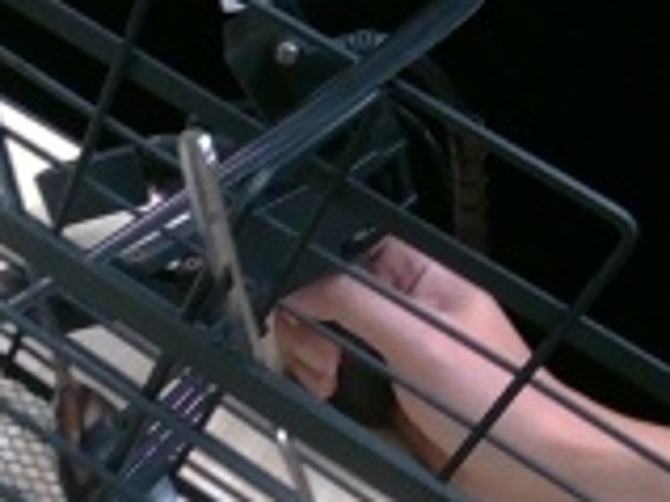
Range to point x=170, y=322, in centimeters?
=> 12.7 cm
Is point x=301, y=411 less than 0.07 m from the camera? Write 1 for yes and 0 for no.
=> 0
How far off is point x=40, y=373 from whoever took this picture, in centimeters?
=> 27.3 cm
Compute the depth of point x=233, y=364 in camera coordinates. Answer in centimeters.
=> 12.6 cm
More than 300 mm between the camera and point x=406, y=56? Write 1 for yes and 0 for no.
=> 0
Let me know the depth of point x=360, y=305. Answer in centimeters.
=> 31.2 cm
